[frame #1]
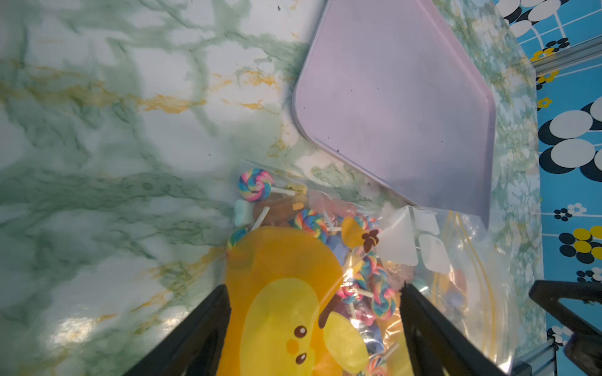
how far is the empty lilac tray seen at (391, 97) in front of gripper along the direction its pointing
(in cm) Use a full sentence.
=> For the fingertips to be even with the empty lilac tray seen at (391, 97), the arm must advance 21.2 centimeters.
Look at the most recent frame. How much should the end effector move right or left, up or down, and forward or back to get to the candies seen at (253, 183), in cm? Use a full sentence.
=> To land the fingertips on the candies seen at (253, 183), translate the gripper 4.3 centimeters to the left, 1.2 centimeters up and 7.7 centimeters forward.
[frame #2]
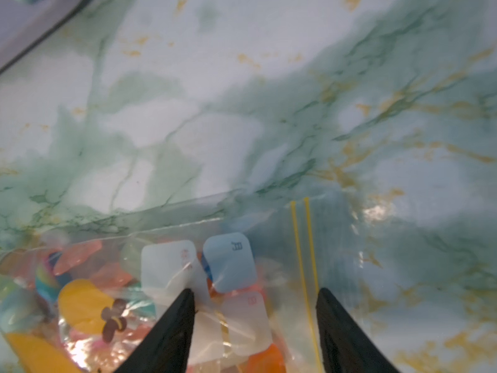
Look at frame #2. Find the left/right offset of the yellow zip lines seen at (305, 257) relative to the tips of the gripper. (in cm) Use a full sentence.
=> The left/right displacement of the yellow zip lines seen at (305, 257) relative to the tool tip is 2.5 centimeters to the right.
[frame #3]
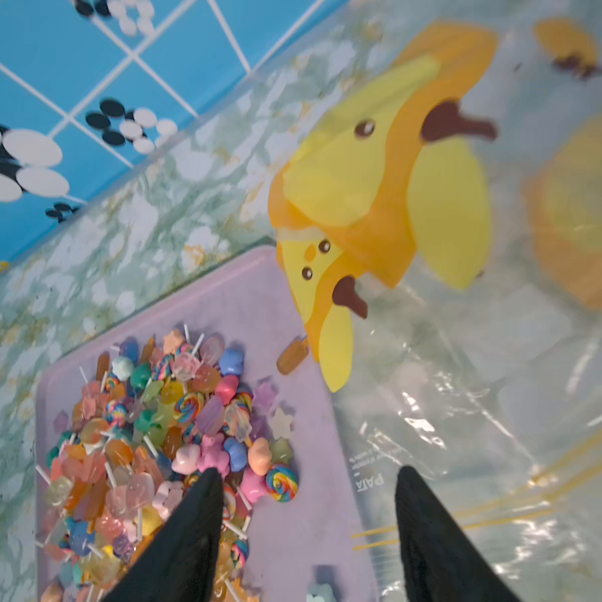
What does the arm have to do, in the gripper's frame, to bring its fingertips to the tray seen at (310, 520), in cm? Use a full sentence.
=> Seen from the gripper's frame, the fingertips reach the tray seen at (310, 520) by moving 0.7 centimeters to the right, 14.8 centimeters down and 8.1 centimeters forward.
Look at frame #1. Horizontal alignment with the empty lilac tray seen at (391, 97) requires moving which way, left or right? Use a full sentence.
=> Measured against the claw, the empty lilac tray seen at (391, 97) lies right.
